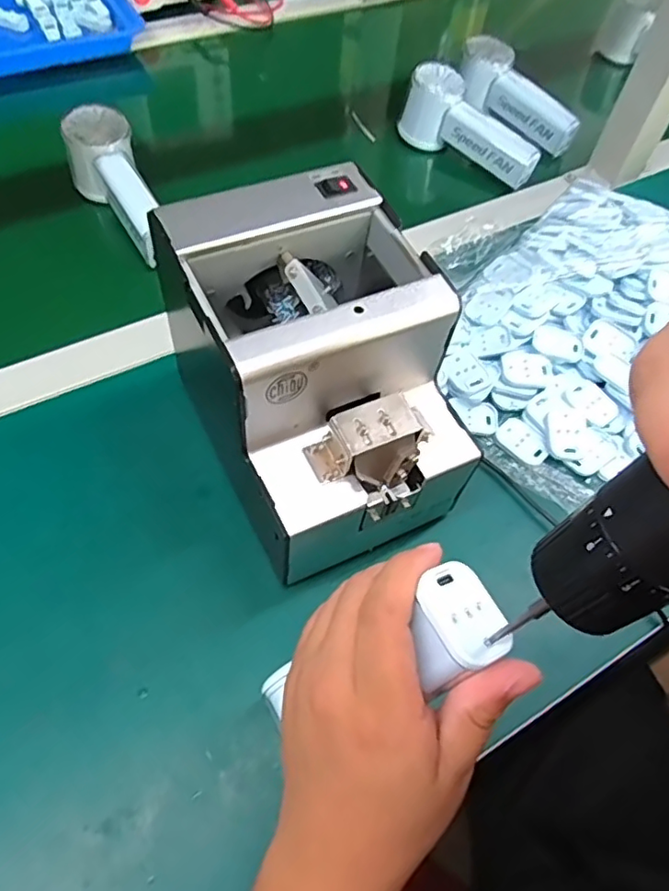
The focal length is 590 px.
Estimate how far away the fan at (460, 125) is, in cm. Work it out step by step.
Endpoints: (406, 98), (540, 153)
Real size ≈ 14.5 cm
Size in pixels = √((540 - 406)² + (153 - 98)²) = 145 px
Depth = focal length · real size / size in pixels = 590 · 14.5 / 145 = 59.0 cm
